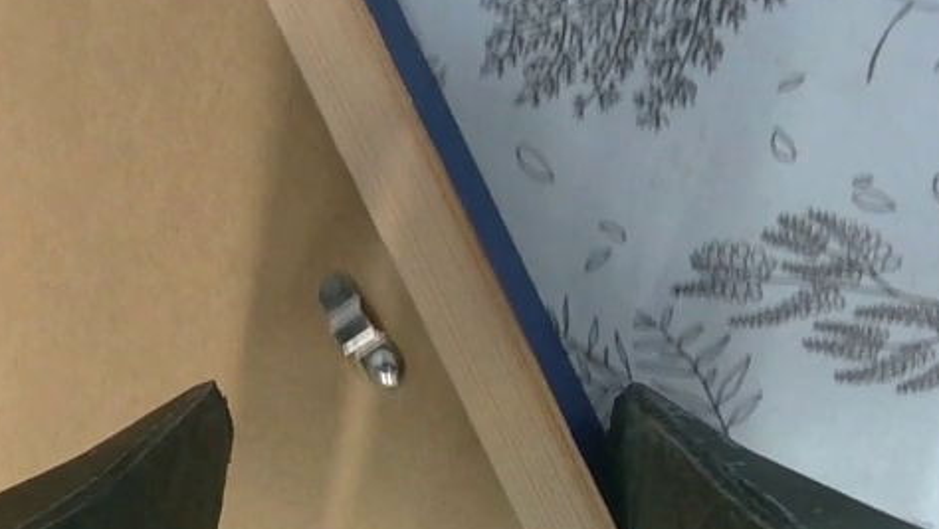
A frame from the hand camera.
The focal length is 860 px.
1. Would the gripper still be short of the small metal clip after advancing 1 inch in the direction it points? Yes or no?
No.
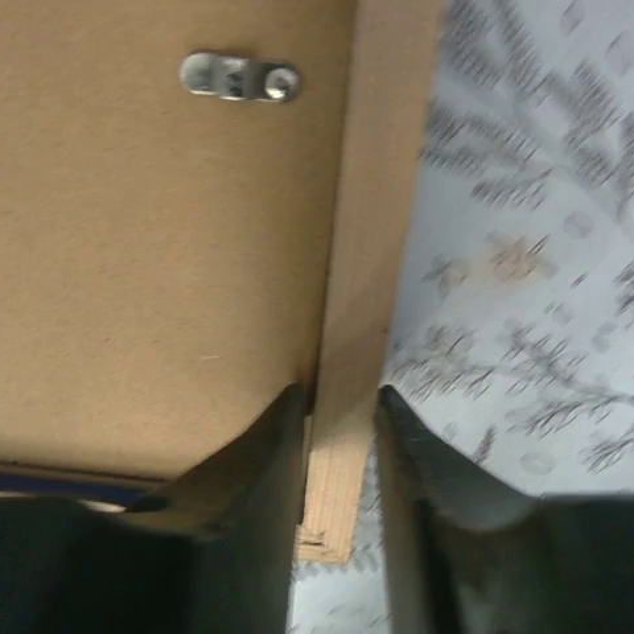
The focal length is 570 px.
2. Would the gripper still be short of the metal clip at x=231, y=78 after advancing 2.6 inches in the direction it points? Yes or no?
No.
